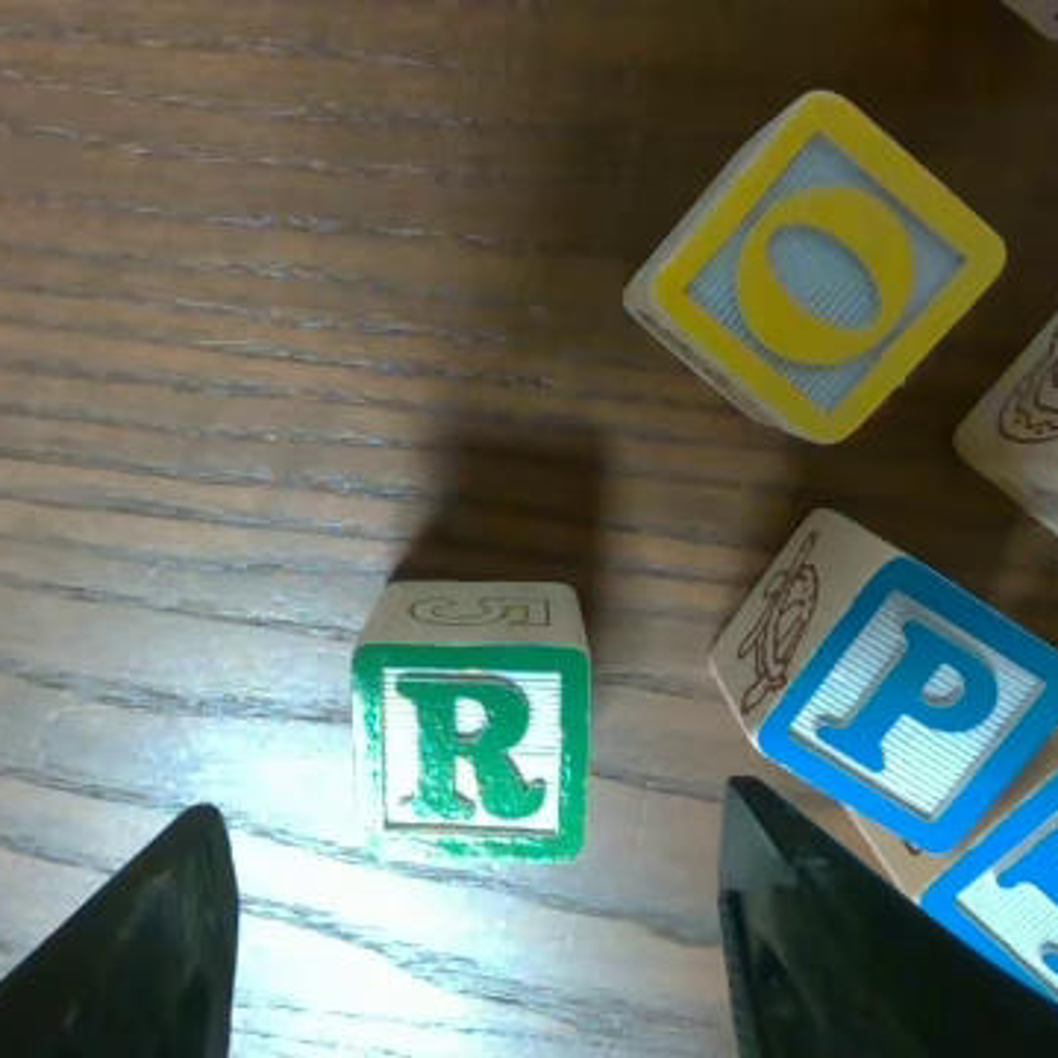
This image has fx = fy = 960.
Which side of the blue block seen at (933, 695) needs a block so the green cube seen at (474, 648) can't slide sideways into it, left or right, from the camera's view?
left

Assuming the lens faces north, is the green cube seen at (474, 648) east or west of the blue block seen at (933, 695)?
west

